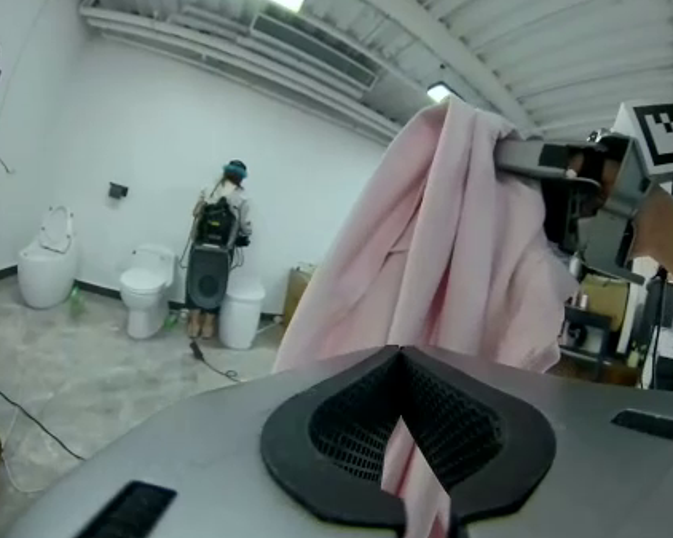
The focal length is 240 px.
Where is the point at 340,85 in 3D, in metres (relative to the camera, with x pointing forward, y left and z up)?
(2.073, 0.049, 1.859)

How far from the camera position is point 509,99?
1.636m

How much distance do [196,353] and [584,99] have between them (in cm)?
413.0

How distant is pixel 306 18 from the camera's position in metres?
1.304

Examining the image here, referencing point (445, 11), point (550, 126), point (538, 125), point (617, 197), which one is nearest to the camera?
point (617, 197)

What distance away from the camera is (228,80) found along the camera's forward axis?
216.5 centimetres

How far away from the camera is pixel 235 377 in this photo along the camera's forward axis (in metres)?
1.706

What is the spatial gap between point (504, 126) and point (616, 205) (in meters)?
0.120

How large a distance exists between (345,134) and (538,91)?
7.501 feet

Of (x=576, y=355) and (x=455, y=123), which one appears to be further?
(x=576, y=355)

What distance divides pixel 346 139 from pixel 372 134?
35.4 cm

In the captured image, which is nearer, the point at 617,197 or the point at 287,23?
the point at 617,197

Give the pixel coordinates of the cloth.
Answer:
(420, 500)

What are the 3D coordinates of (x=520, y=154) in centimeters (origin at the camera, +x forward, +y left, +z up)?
(15.5, -15.8, 9.9)

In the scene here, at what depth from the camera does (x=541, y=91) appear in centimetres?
137.6

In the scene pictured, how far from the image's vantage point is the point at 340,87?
82.38 inches

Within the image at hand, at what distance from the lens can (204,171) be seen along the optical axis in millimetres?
2314

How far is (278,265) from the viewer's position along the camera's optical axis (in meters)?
2.799
